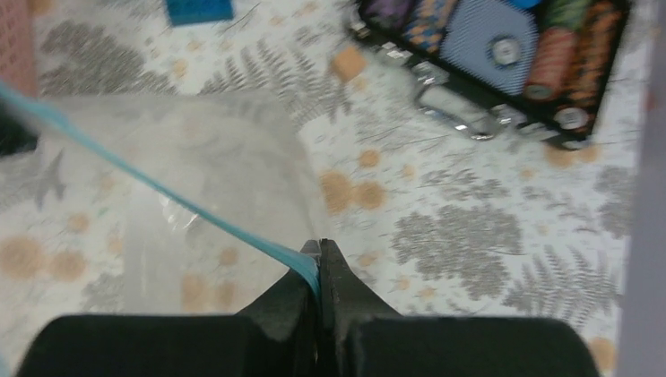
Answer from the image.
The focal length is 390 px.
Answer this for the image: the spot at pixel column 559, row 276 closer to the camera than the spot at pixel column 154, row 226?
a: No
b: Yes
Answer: a
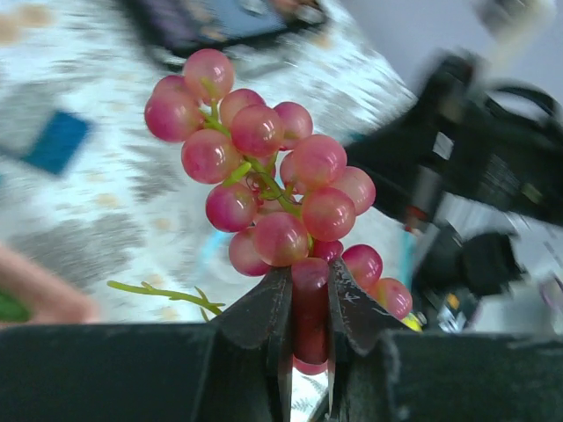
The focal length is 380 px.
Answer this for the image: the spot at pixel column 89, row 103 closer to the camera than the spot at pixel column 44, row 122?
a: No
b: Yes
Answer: a
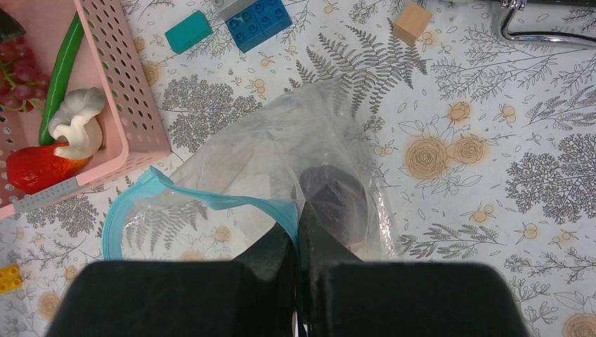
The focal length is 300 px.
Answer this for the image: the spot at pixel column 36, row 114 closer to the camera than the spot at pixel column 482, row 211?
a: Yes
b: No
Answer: b
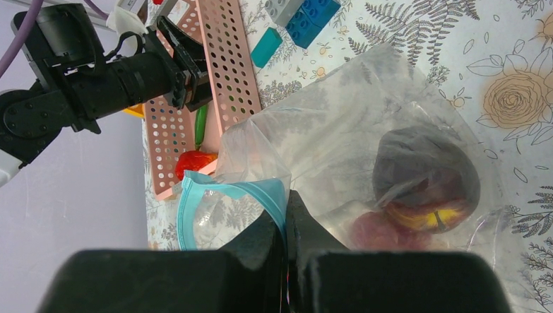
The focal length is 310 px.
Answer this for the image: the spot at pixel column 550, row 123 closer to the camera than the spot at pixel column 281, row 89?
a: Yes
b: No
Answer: a
